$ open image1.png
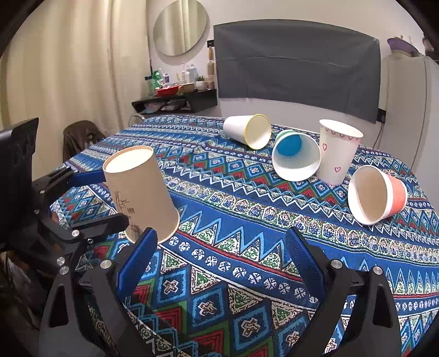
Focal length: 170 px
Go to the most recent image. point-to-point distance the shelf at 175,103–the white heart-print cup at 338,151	1147 mm
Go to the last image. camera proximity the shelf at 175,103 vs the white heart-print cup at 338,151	The white heart-print cup
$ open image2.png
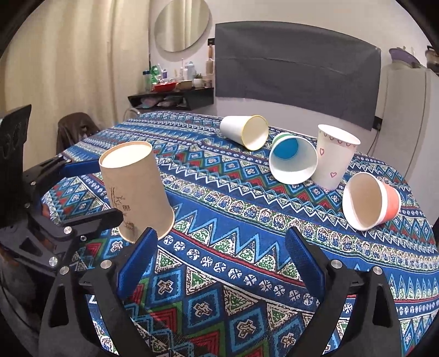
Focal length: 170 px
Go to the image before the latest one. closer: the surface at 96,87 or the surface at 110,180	The surface at 110,180
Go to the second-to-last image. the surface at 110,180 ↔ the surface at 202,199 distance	121 mm
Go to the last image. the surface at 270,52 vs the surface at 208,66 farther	The surface at 208,66
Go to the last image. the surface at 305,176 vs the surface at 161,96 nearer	The surface at 305,176
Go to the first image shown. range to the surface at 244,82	1020 mm
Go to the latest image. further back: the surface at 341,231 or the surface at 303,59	The surface at 303,59
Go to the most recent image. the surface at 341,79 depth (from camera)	684 mm
